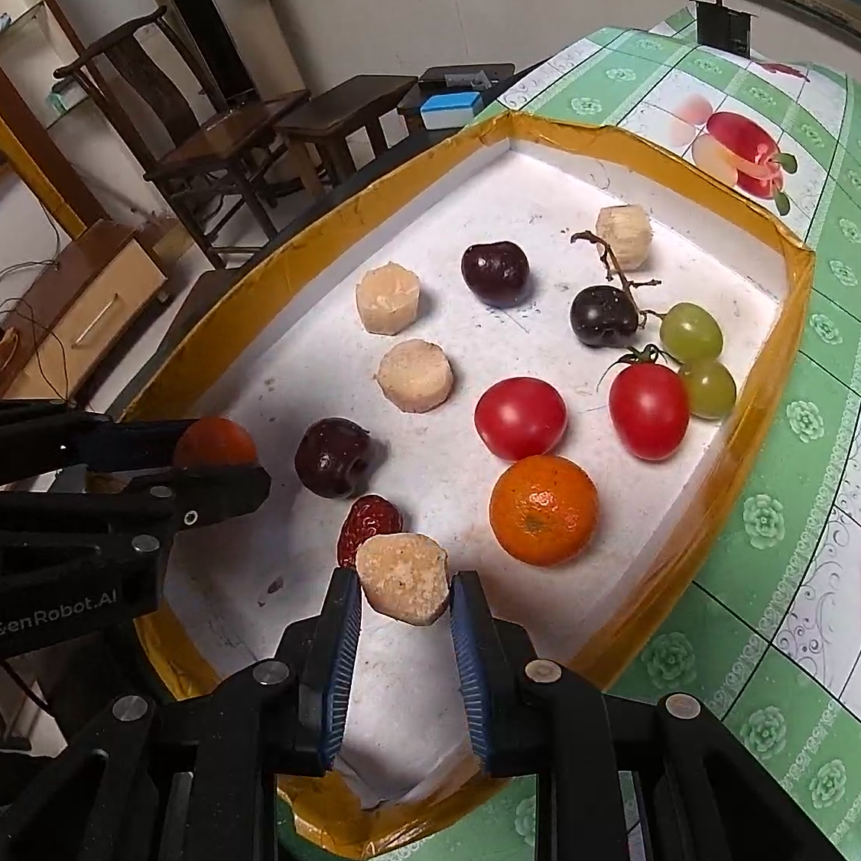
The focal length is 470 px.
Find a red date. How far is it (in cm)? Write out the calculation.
Location: (370, 517)
Opposite edges: (336, 547), (393, 504)
Apparent span = √((393 - 336)² + (547 - 504)²) = 71 px
True span ≈ 2.5 cm
Distance = focal length × true span / apparent span = 470 × 2.5 / 71 = 16.5 cm
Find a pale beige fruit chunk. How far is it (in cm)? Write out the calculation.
Location: (387, 293)
Opposite edges: (355, 298), (419, 298)
Apparent span = 419 - 355 = 64 px
True span ≈ 2.7 cm
Distance = focal length × true span / apparent span = 470 × 2.7 / 64 = 19.8 cm
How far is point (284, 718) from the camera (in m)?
0.07
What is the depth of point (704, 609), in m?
0.14
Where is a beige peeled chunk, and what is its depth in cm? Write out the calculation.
Location: (404, 569)
Opposite edges: (359, 579), (447, 579)
Apparent span = 447 - 359 = 88 px
True span ≈ 2.2 cm
Distance = focal length × true span / apparent span = 470 × 2.2 / 88 = 11.8 cm
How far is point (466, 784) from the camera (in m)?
0.10
